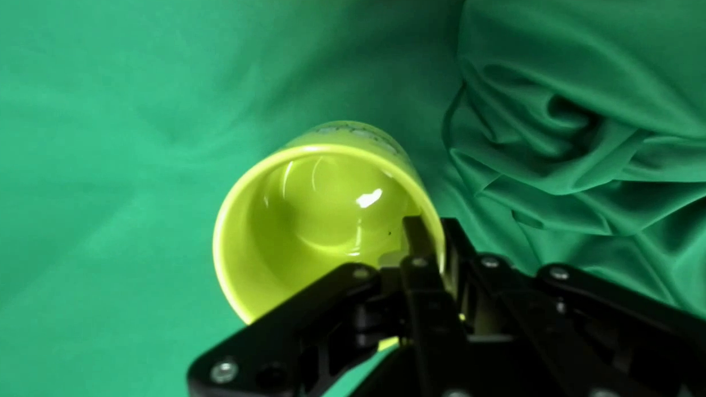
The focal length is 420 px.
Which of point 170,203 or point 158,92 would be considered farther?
point 170,203

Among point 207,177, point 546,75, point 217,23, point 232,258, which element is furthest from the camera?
point 207,177

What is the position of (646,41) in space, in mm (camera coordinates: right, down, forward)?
(127, -68, 179)

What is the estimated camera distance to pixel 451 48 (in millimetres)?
245

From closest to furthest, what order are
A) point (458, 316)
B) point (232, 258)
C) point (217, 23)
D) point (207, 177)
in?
1. point (458, 316)
2. point (232, 258)
3. point (217, 23)
4. point (207, 177)

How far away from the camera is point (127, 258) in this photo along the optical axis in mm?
281

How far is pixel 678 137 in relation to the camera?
0.204 metres

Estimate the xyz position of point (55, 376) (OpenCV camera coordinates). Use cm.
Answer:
(-21.5, 12.9, 30.6)

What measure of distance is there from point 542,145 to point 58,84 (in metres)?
0.277

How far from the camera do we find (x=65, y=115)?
0.253 meters

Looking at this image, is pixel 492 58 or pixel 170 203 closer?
pixel 492 58

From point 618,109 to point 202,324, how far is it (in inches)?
11.27

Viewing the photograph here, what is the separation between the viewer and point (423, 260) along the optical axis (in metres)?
0.127

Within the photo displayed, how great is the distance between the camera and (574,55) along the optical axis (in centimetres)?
19.5

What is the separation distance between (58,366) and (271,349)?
0.302 meters

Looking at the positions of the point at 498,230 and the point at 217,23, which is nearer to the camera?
the point at 217,23

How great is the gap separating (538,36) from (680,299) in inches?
7.22

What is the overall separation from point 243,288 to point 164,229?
0.143 m

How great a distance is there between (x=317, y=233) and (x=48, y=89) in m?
0.182

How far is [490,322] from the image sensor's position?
0.362 feet

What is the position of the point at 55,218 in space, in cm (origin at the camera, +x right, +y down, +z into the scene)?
(-19.2, 1.3, 27.2)

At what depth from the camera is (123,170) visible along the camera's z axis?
0.263 metres

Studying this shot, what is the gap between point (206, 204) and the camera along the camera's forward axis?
0.888 ft
